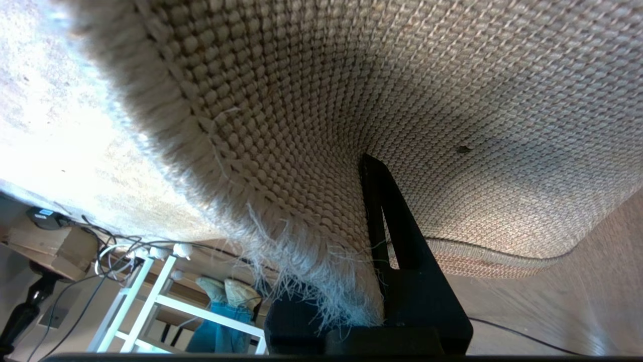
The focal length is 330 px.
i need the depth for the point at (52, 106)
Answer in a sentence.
From the lens, the point at (52, 106) is about 15.0 inches away.
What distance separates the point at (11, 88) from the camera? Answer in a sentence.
The range from the camera to the point at (11, 88) is 14.6 inches.
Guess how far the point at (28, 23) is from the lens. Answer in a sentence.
The point at (28, 23) lies at roughly 10.4 inches from the camera.
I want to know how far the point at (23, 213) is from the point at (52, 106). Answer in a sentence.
The Euclidean distance from the point at (23, 213) to the point at (52, 106) measures 35.7 inches.
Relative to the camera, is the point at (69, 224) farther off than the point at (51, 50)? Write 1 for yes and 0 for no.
1
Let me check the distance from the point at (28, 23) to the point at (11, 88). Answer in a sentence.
The segment joining the point at (28, 23) and the point at (11, 88) has a length of 6.3 inches.
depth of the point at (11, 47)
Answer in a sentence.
From where the picture was taken, the point at (11, 47) is about 11.7 inches away.
